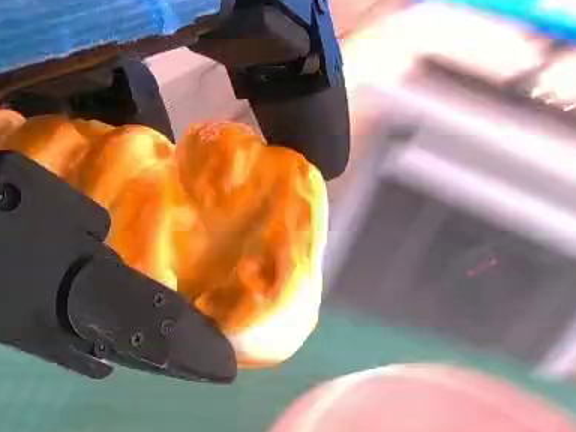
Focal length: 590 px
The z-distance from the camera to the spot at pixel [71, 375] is 33.4 cm.
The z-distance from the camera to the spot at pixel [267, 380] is 39.3 cm.
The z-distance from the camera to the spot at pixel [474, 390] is 30.1 cm.
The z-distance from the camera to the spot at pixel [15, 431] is 29.2 cm.
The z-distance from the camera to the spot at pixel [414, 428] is 29.7 cm.
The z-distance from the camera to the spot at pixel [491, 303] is 130.8 cm.
